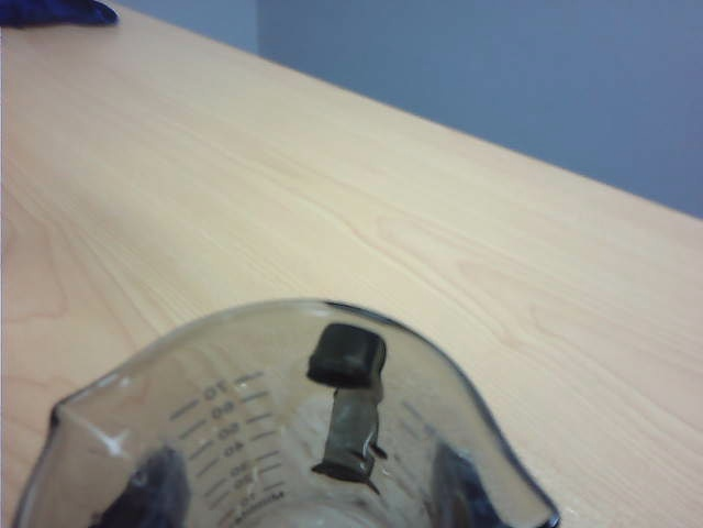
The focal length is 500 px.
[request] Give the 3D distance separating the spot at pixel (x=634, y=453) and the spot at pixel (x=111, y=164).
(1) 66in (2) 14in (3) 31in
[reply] (2)
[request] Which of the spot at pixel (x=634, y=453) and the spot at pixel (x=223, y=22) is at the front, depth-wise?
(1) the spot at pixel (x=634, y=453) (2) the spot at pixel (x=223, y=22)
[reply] (1)
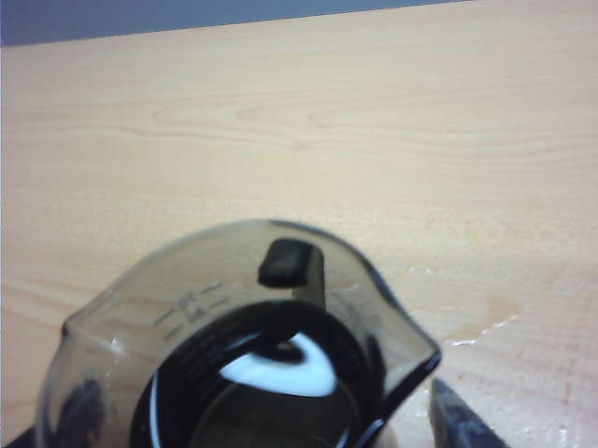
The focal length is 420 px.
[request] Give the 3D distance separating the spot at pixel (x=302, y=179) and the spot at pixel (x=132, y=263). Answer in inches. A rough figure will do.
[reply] 3in
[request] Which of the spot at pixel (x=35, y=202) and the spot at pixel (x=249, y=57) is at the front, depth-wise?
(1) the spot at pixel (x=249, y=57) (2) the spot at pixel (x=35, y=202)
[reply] (2)
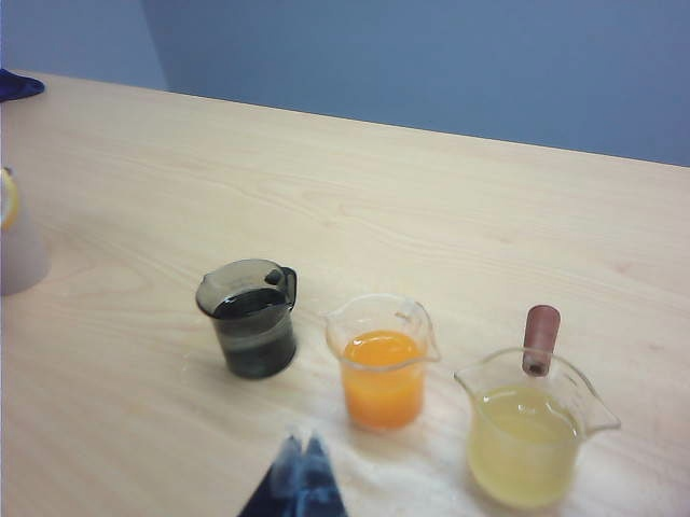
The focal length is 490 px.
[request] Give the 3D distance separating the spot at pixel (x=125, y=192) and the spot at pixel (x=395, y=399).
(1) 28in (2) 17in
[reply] (2)
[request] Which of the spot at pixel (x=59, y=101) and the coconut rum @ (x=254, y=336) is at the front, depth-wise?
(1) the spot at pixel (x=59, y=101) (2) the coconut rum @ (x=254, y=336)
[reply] (2)
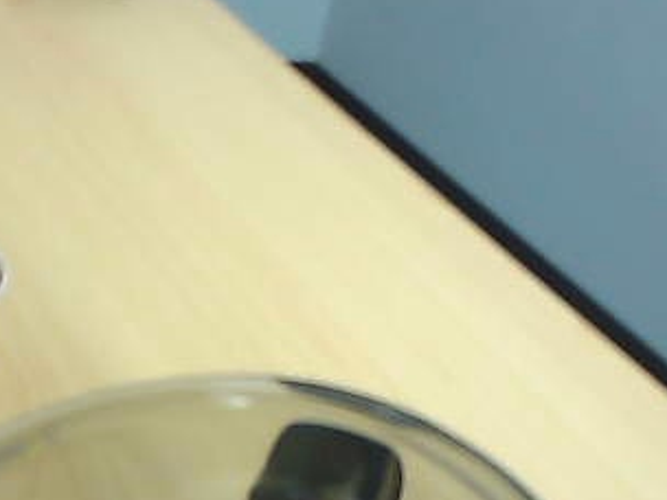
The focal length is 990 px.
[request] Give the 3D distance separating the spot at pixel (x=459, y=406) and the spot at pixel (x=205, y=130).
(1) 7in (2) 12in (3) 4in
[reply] (2)
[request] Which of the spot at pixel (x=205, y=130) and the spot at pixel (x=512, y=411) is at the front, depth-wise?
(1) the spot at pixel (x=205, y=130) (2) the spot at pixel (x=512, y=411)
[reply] (2)
